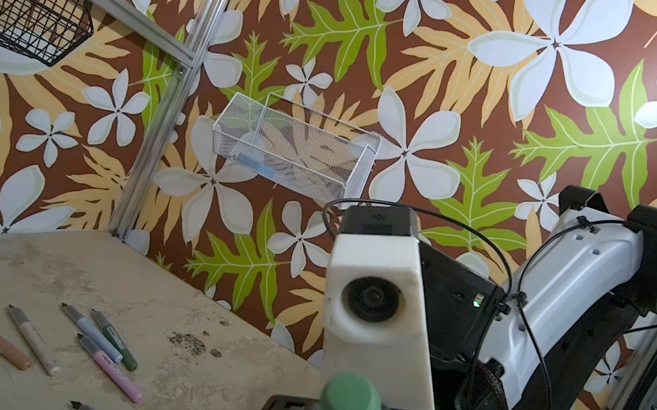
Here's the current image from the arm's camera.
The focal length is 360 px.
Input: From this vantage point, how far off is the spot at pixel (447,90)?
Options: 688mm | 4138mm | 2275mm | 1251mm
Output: 688mm
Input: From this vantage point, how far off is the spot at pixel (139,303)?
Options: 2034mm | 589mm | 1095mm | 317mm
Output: 589mm
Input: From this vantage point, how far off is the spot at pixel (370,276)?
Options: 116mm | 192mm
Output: 116mm
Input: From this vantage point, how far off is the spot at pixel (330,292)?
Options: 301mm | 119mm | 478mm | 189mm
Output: 119mm
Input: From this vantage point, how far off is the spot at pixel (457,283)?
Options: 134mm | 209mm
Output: 209mm
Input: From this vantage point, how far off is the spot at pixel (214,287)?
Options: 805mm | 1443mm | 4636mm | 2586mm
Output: 805mm
